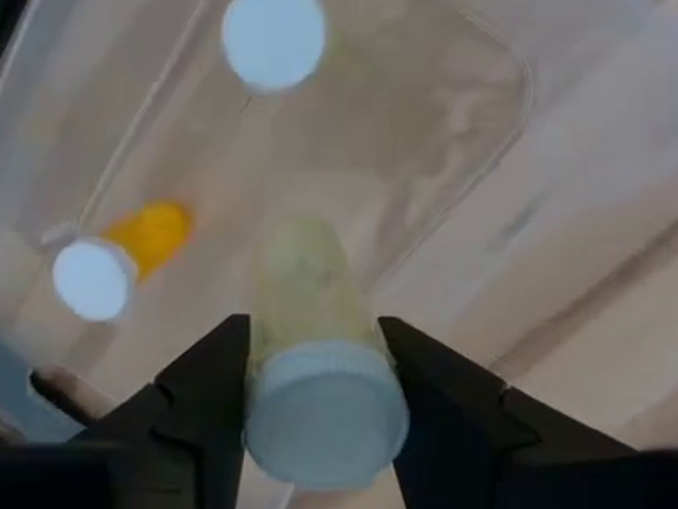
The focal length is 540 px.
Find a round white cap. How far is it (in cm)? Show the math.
Pixel: (271, 32)
Edge pixels: (222, 33), (326, 33)
Apparent size = 326 - 222 = 104 px
Actual size: about 2.6 cm
Distance = focal length * actual size / apparent size = 540 * 2.6 / 104 = 13.5 cm
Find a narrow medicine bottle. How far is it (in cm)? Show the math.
Pixel: (309, 357)
Edge pixels: (251, 353), (389, 353)
Apparent size = 389 - 251 = 138 px
Actual size: about 2.2 cm
Distance = focal length * actual size / apparent size = 540 * 2.2 / 138 = 8.6 cm
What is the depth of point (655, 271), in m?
0.20
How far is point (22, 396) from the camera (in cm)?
27.2
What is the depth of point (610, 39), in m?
0.17
